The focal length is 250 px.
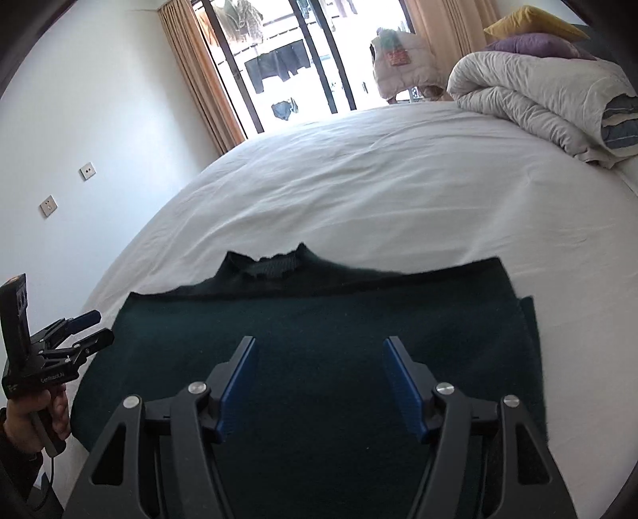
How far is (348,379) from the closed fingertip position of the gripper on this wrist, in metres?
0.05

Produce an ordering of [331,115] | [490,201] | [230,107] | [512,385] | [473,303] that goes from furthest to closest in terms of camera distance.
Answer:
[230,107]
[331,115]
[490,201]
[473,303]
[512,385]

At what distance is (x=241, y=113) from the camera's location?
2.02m

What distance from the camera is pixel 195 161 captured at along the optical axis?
1.82 m

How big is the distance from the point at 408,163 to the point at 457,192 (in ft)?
0.49

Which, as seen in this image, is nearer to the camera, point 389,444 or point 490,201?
point 389,444

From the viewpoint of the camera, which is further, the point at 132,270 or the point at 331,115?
the point at 331,115

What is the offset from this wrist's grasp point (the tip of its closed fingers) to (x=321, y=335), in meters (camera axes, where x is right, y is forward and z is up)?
(0.000, 0.070, -0.010)

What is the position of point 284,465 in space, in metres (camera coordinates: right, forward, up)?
(-0.023, 0.129, -0.125)

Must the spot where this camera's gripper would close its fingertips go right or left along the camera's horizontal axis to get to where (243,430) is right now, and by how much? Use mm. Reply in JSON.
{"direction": "left", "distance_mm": 58}

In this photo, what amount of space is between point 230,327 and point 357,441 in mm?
160

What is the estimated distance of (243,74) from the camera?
1791 mm

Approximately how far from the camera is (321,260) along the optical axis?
0.27m

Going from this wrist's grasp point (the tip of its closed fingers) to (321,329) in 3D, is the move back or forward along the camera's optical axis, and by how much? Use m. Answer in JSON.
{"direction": "forward", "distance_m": 0.074}

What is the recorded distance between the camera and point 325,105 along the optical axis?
2.00 metres

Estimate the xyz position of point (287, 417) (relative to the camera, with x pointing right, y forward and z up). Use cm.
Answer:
(-2.3, 15.5, -9.9)

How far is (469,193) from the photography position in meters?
0.31

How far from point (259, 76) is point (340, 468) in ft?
9.57

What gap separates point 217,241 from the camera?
408 mm

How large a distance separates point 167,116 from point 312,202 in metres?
2.01

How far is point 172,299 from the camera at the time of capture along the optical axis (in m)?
0.29

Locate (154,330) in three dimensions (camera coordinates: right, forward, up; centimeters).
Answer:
(-20.8, 25.4, -6.5)

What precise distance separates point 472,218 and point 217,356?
0.34m

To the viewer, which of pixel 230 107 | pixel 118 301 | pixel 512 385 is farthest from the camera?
pixel 230 107

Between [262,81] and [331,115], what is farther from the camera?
[262,81]

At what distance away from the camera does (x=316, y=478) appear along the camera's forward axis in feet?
0.39

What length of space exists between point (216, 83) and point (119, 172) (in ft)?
4.23
